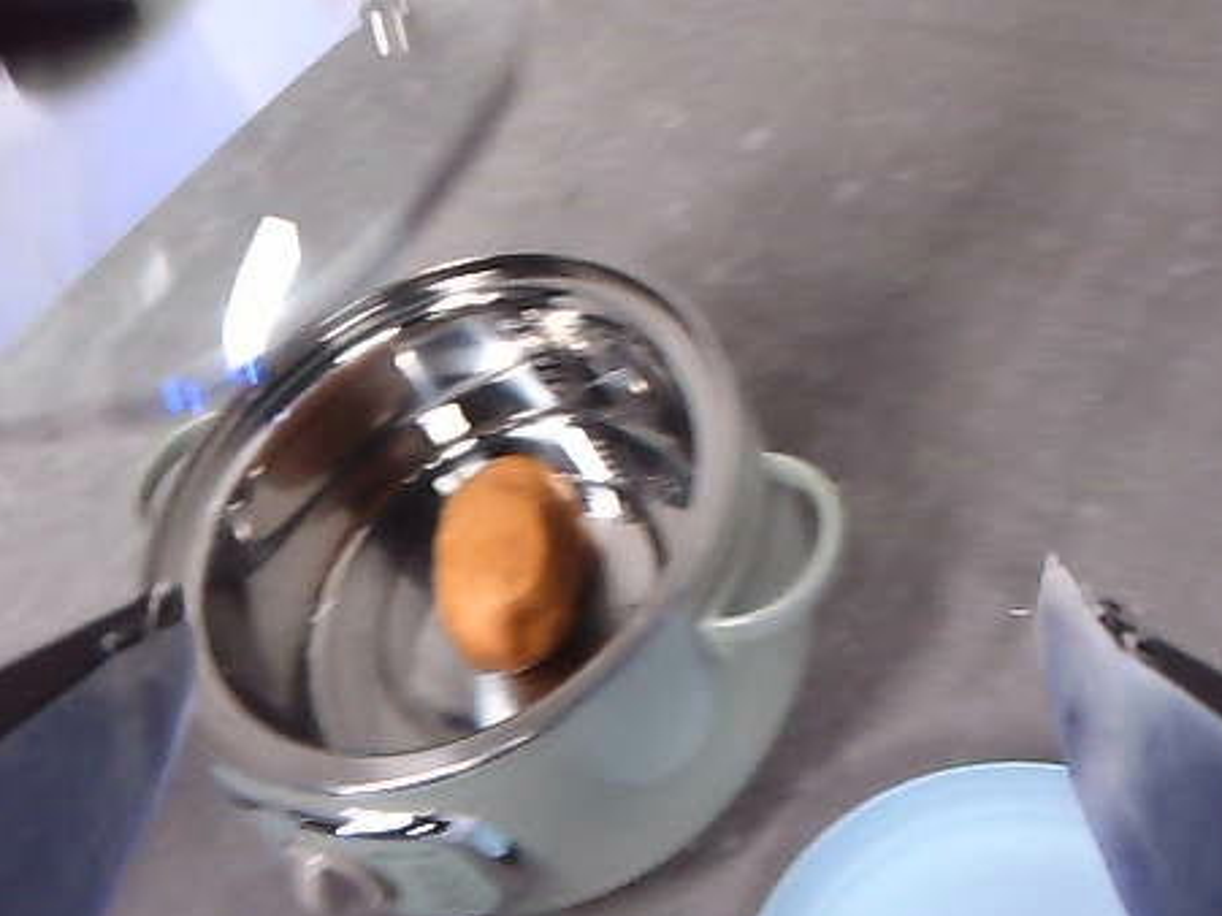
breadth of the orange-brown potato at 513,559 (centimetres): 6.0
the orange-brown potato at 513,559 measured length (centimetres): 8.6
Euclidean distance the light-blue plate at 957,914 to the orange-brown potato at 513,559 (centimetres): 19.8
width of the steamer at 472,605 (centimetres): 21.5
